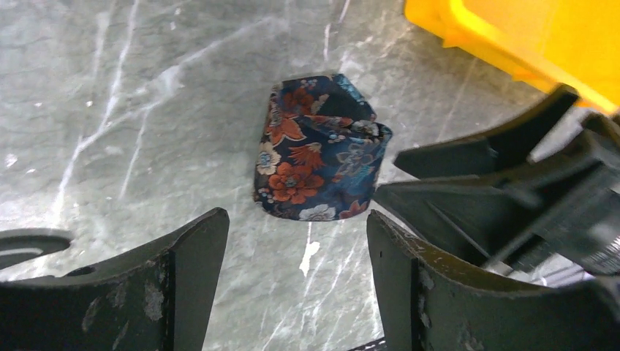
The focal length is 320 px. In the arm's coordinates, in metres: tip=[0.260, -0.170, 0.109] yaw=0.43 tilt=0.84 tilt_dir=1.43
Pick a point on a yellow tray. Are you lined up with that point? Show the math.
Yellow tray: pixel (547, 39)
Going straight down, the gripper lands at: (232, 176)
Offset right in the image ~ 0.400 m
Offset up in the image ~ 0.138 m
Image right, in the arm's axes = (cos(yaw), sin(yaw)) = (cos(0.43), sin(0.43)) = (0.909, 0.417)
Image up, in the arm's axes = (-sin(yaw), cos(yaw)) = (-0.417, 0.909)
Move = offset right * image right + offset up * image up = 0.400 * (0.909, 0.417) + 0.138 * (-0.417, 0.909) = (0.306, 0.292) m
Goal = tip + move = (0.260, -0.170) + (0.306, 0.292) = (0.566, 0.122) m
Distance to move = sqrt(0.306**2 + 0.292**2) = 0.423 m
Lined up (within 0.02 m)? 0.423 >= 0.02, so no
